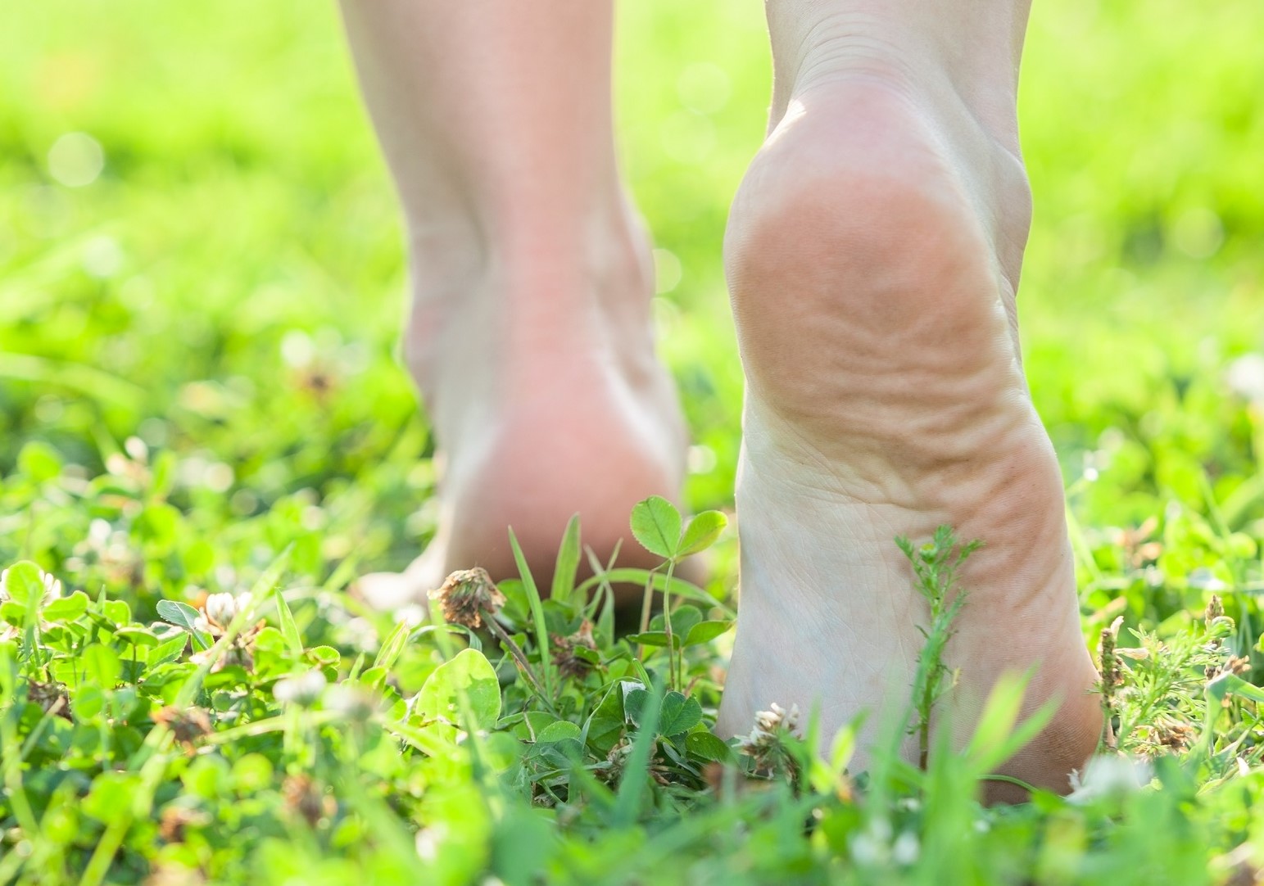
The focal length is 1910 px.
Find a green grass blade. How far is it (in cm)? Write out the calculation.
Position in the image: (535, 617)
Endpoints: (511, 527), (551, 702)
Apparent size = √((551 − 511)² + (702 − 527)²) = 180 px
Actual size ≈ 4.5 cm
Distance = focal length × actual size / apparent size = 1910 × 4.5 / 180 = 47.8 cm
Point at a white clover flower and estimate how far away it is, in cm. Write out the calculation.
Position in the image: (1110, 778)
Endpoints: (1071, 786), (1153, 767)
Apparent size = √((1153 − 1071)² + (786 − 767)²) = 84 px
Actual size ≈ 1.7 cm
Distance = focal length × actual size / apparent size = 1910 × 1.7 / 84 = 38.7 cm
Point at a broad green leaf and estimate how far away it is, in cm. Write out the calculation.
Position in the image: (567, 564)
Endpoints: (560, 603), (575, 514)
Apparent size = √((575 − 560)² + (603 − 514)²) = 90 px
Actual size ≈ 2.5 cm
Distance = focal length × actual size / apparent size = 1910 × 2.5 / 90 = 53.1 cm
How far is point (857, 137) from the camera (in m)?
0.424
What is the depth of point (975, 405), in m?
0.435
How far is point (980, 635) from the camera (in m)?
0.446
